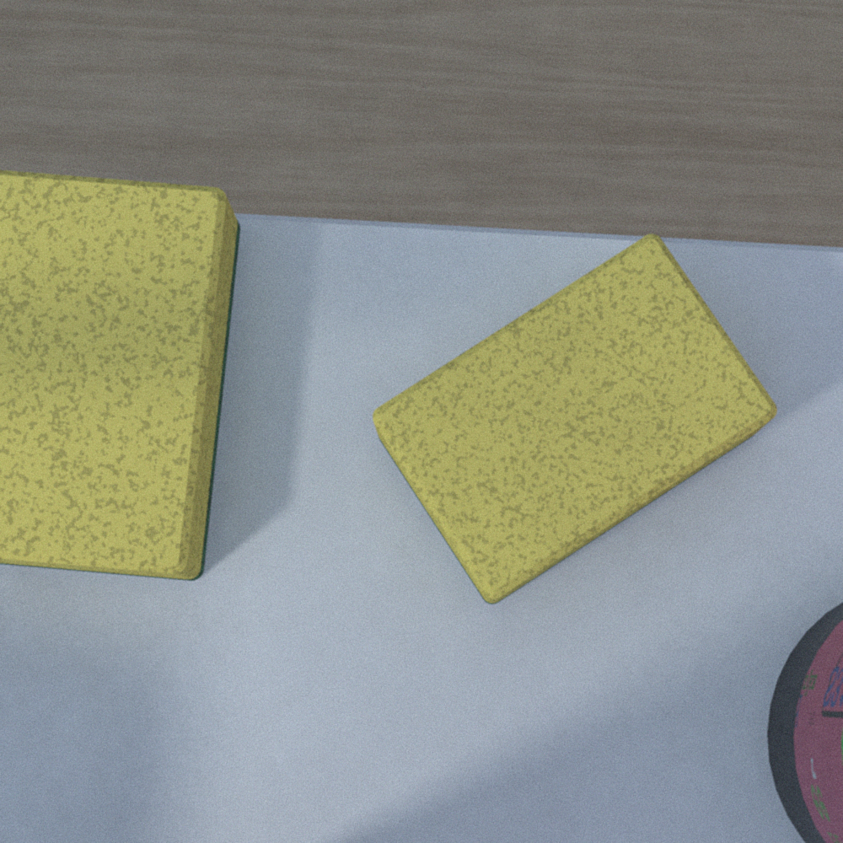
is the sponge @ (572, 417) further away than 1 metre from cam
Options: Yes | No
Answer: No
How far away from the viewer does point (370, 10) sit?
Options: 1.216 metres | 1.795 metres | 2.649 metres | 3.909 metres
Answer: 1.216 metres
Would point (468, 432) be farther from the viewpoint than point (179, 168)?
Options: Yes | No
Answer: No
How far back from the lens is point (448, 402)?
Options: 0.463 metres | 0.283 metres | 1.241 metres | 0.758 metres
Answer: 0.463 metres
Give me the depth of point (467, 502).
Options: 0.970 metres | 2.048 metres | 0.459 metres
Answer: 0.459 metres
Estimate, in the real 3D scene, the distance from the sponge @ (572, 417) to point (468, 432).
Options: 0.016 metres | 0.028 metres | 0.048 metres | 0.009 metres
Answer: 0.028 metres
How far away does point (103, 722) sit from the point where this was shot?
Options: 0.489 metres | 0.713 metres
Answer: 0.489 metres
